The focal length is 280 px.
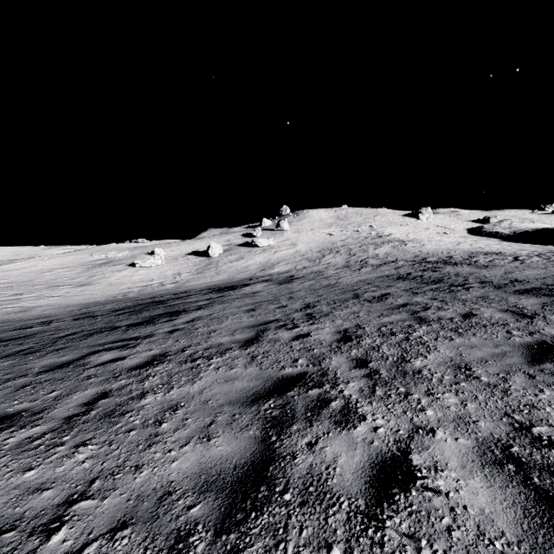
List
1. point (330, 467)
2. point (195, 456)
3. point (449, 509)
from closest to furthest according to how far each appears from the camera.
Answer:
point (449, 509) → point (330, 467) → point (195, 456)

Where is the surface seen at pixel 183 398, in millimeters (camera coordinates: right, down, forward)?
(-1336, 1730, 3939)

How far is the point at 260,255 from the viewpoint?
3947 cm

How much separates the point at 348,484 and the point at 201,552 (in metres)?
1.15

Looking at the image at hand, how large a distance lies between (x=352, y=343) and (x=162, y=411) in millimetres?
3605

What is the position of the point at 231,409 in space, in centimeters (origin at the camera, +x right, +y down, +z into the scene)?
(-58, 168, 351)

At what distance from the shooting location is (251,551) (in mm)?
1777

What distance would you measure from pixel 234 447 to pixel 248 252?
131 feet

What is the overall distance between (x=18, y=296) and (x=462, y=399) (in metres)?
36.2

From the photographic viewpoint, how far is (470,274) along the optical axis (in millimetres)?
13578

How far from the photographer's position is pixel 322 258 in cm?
3325

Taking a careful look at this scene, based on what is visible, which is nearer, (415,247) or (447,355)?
(447,355)

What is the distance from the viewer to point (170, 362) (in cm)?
552

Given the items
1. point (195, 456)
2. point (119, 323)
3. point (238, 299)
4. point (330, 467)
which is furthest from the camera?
point (238, 299)

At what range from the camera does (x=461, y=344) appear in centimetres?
494

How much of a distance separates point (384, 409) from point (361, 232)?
171ft

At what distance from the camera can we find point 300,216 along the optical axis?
245 feet

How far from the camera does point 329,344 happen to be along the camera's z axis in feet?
18.3

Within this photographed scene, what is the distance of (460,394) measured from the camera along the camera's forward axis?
3361 millimetres

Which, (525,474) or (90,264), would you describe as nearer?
(525,474)

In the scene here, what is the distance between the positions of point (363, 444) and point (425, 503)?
0.70m

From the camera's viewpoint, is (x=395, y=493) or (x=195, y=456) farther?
(x=195, y=456)

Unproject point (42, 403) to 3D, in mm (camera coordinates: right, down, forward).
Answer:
(-3540, 1917, 4188)
